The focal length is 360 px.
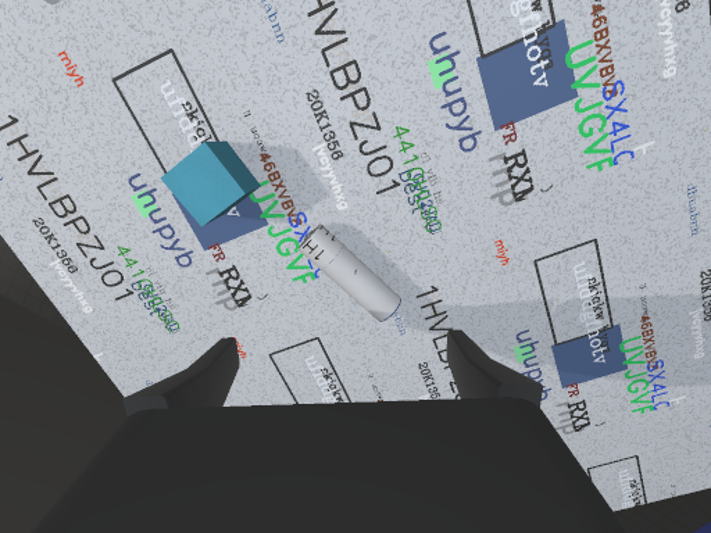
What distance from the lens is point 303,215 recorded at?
0.729 feet

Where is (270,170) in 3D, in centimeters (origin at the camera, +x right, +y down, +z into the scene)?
(-5.1, -5.8, 21.3)

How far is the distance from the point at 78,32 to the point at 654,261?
0.363 meters

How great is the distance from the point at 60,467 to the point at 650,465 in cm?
67.6

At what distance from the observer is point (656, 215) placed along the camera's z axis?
0.716ft

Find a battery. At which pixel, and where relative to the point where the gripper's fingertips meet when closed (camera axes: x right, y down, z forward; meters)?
(350, 274), offset (0.004, -0.035, 0.038)

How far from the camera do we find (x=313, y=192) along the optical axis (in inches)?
8.55

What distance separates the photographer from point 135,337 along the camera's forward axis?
254mm

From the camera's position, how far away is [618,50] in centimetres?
18.9

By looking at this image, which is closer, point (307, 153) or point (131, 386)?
point (307, 153)

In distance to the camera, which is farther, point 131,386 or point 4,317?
point 4,317

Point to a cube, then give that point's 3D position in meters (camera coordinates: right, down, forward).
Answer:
(210, 181), at (-0.075, -0.044, 0.185)

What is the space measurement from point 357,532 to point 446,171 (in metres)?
0.187

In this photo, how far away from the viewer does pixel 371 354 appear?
25.6cm

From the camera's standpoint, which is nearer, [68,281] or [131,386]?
[68,281]

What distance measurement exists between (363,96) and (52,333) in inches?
28.16

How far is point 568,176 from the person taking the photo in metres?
0.211

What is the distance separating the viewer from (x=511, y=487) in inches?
2.91

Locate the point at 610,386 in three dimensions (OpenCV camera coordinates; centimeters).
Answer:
(18.7, 8.8, 26.1)
